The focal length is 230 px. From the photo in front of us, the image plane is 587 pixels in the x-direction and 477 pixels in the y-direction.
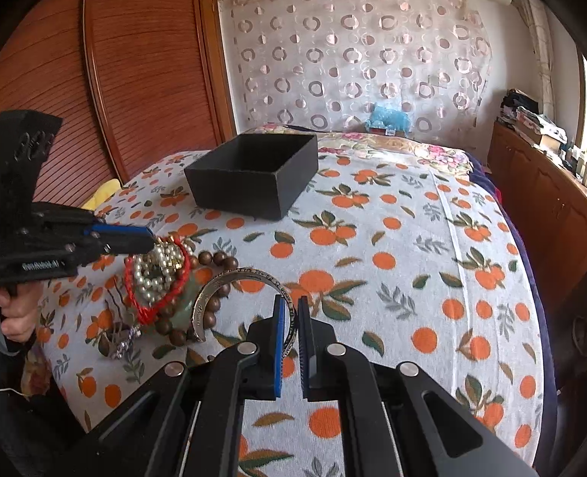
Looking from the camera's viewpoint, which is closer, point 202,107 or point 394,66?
point 202,107

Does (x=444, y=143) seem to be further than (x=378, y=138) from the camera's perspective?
Yes

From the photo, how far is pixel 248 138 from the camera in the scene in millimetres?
332

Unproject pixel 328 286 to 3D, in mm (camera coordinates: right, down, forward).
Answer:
(28, 38, 182)

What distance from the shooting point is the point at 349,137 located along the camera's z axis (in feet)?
4.134

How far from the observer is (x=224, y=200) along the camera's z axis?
0.261 metres

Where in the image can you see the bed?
(406, 233)

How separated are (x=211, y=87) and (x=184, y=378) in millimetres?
1485

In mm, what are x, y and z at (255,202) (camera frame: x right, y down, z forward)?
(-40, -39, 244)

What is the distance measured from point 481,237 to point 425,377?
0.229 metres

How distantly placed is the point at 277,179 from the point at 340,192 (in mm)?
100

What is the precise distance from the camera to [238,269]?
131 mm

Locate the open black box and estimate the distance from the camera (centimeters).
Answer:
[254,176], 22.1 centimeters

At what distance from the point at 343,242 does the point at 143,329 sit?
0.198 m

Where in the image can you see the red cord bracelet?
(156, 282)

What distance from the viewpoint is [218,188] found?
0.252 metres

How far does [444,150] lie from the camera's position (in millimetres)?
1087

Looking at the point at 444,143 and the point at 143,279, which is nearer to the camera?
the point at 143,279

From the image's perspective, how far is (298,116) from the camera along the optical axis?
1984 mm

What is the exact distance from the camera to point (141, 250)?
0.151 meters

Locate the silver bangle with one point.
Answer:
(232,290)
